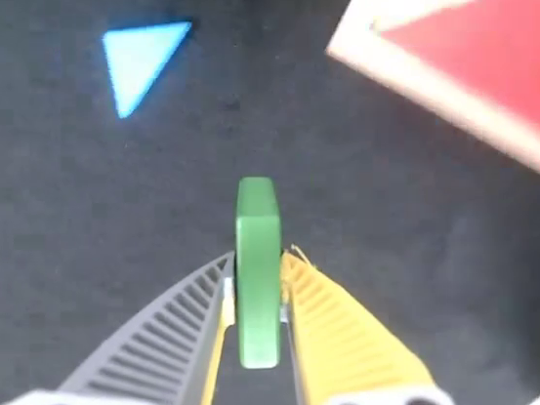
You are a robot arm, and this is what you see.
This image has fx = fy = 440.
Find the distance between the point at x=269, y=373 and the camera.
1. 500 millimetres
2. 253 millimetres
2. 253 millimetres
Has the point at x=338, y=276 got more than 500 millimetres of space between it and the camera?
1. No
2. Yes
1. No
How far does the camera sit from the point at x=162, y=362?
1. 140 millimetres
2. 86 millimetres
2. 86 millimetres
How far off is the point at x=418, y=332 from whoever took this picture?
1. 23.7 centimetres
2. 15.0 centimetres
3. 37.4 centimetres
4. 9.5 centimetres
1. 23.7 centimetres
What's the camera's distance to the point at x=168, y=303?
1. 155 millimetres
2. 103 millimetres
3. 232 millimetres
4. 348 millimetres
2. 103 millimetres
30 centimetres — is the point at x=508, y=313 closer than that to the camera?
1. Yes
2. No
1. Yes
